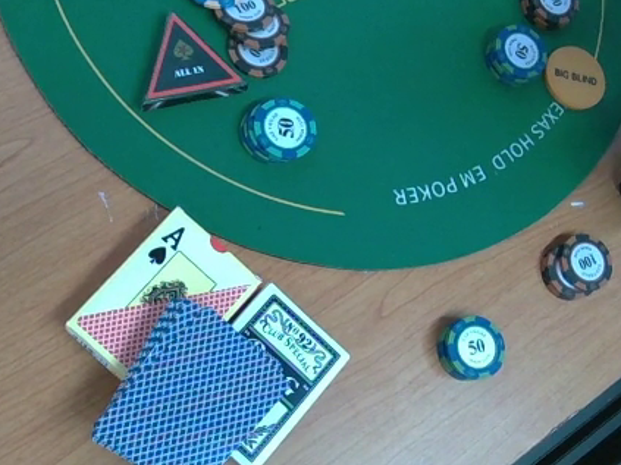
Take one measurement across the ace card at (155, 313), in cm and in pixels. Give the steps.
Real size ~ 9.4 cm
Edges: (106, 365), (222, 242)
Apparent size = sqrt((222 - 106)**2 + (365 - 242)**2) = 169 px
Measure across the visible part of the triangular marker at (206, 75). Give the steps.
Real size ~ 5.6 cm
Edges: (156, 61), (245, 86)
Apparent size = sqrt((245 - 156)**2 + (86 - 61)**2) = 92 px
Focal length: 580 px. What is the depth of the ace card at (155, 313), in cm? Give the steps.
Depth = focal length * real size / apparent size = 580 * 9.4 / 169 = 32.3 cm
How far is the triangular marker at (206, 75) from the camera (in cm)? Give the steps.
Depth = focal length * real size / apparent size = 580 * 5.6 / 92 = 35.3 cm
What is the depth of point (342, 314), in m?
0.36
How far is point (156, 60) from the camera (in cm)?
34.9
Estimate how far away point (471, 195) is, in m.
0.39
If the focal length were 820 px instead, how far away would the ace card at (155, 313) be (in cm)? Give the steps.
Depth = focal length * real size / apparent size = 820 * 9.4 / 169 = 45.6 cm
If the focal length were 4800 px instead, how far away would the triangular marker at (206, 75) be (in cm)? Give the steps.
Depth = focal length * real size / apparent size = 4800 * 5.6 / 92 = 292.2 cm
